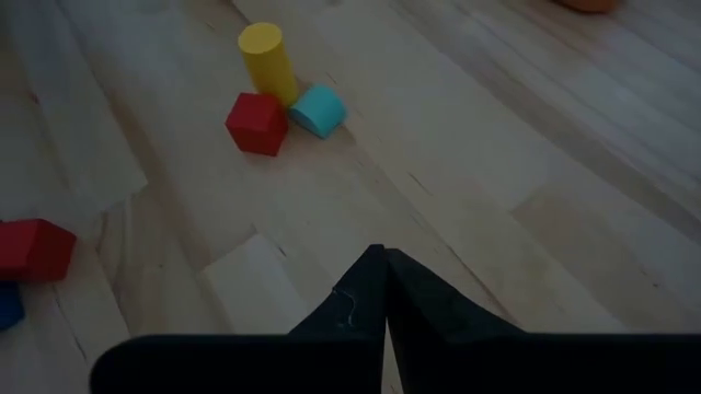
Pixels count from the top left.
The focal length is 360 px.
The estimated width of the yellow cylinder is 2.9 cm.
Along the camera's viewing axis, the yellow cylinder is 22.6 cm out.
